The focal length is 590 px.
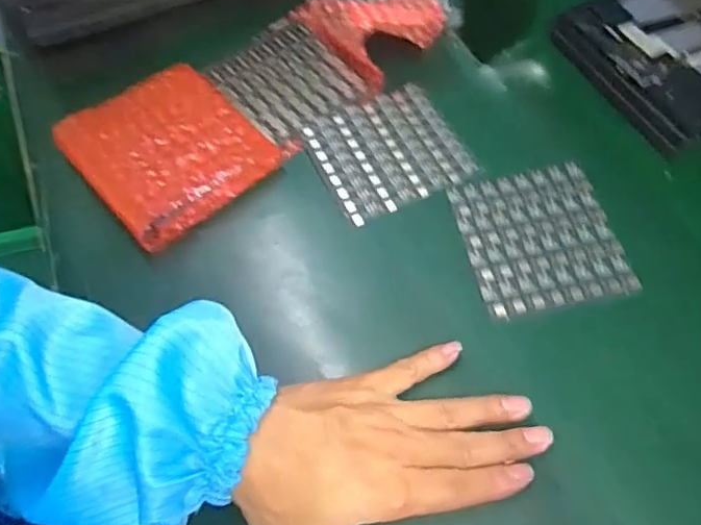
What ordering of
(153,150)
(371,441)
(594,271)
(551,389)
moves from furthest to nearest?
(153,150) > (594,271) > (551,389) > (371,441)

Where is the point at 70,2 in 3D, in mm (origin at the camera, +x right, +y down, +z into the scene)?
(-201, -187, 422)

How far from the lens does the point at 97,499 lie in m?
0.287

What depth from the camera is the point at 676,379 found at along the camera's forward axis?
1.081 feet

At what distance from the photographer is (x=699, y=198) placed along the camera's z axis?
388 mm

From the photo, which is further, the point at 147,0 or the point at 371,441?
the point at 147,0

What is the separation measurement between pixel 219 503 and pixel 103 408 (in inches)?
2.80

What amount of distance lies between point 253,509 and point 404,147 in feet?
0.855

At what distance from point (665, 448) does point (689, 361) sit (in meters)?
0.055

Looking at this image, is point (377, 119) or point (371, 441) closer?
point (371, 441)

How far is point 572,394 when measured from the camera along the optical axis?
1.076 ft

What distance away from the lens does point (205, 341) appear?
29.0 cm

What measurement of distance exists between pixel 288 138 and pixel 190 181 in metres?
0.083

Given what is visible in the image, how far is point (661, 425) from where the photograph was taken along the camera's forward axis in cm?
31.7

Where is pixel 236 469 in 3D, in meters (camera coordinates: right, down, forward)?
(-0.053, 0.096, 0.277)

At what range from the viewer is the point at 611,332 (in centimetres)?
34.2

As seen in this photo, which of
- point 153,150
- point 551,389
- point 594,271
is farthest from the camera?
point 153,150

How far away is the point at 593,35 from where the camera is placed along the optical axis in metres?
0.437

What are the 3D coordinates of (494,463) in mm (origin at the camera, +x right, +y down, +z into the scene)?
(73, 102, 303)

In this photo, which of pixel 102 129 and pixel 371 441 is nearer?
pixel 371 441

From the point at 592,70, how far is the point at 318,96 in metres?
0.207

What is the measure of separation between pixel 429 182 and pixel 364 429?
0.187 m

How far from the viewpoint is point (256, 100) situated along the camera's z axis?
45.6cm
